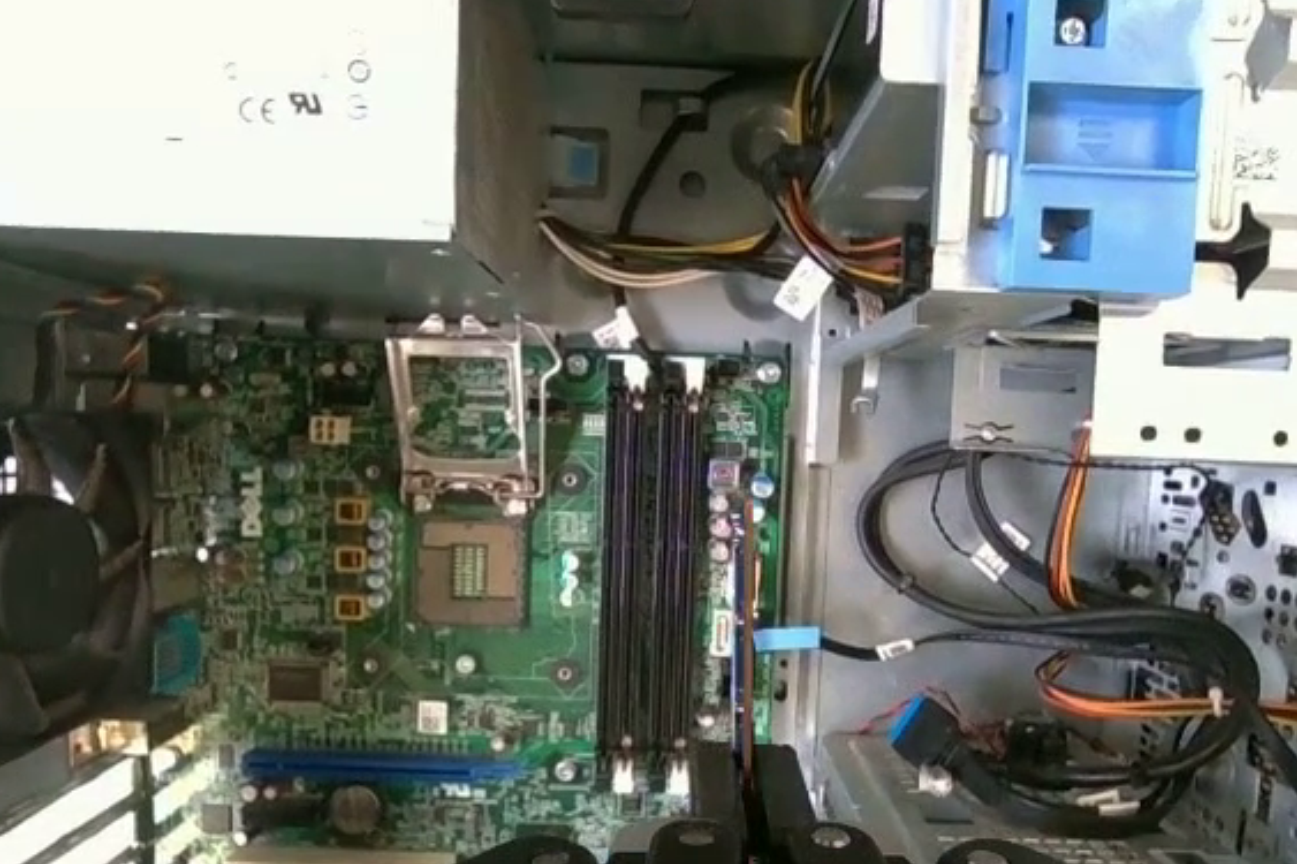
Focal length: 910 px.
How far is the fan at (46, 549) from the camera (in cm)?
25.3
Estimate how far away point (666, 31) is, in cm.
31.6
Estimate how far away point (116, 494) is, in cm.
27.9
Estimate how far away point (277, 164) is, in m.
0.196
